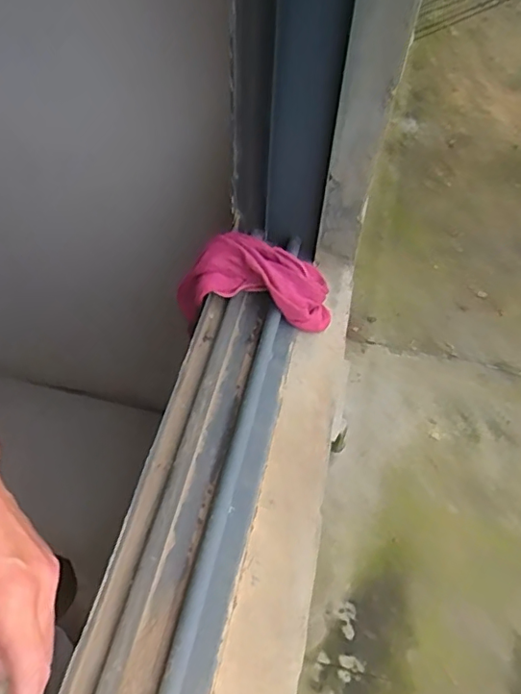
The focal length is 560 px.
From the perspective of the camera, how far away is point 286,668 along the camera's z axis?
39.1 centimetres

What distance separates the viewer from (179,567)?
407mm

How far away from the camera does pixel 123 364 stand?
47.97 inches

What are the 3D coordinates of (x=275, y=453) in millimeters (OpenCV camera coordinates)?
(13, 91, 475)

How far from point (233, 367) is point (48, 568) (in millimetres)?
226

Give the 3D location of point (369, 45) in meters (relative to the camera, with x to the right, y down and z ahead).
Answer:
(0.079, -0.220, 0.405)

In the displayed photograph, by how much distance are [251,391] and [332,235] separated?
20.1cm

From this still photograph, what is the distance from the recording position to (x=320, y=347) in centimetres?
55.0

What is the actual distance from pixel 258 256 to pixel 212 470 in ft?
0.658

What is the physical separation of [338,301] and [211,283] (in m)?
0.142

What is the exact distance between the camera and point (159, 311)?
1075mm

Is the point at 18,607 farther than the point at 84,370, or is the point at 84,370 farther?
the point at 84,370

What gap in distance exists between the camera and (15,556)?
0.326 m

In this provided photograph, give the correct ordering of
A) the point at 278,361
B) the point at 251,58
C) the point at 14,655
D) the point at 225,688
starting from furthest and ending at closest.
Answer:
the point at 278,361 → the point at 251,58 → the point at 225,688 → the point at 14,655

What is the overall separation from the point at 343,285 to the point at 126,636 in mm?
392

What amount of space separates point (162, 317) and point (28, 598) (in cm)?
79.1

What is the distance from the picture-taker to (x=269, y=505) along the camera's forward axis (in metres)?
0.449

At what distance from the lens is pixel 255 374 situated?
0.491m

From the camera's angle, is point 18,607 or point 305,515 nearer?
point 18,607

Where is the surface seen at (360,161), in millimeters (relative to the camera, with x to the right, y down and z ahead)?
(91, -168, 504)

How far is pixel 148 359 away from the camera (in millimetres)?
1174

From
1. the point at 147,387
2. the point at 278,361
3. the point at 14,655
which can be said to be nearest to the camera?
the point at 14,655
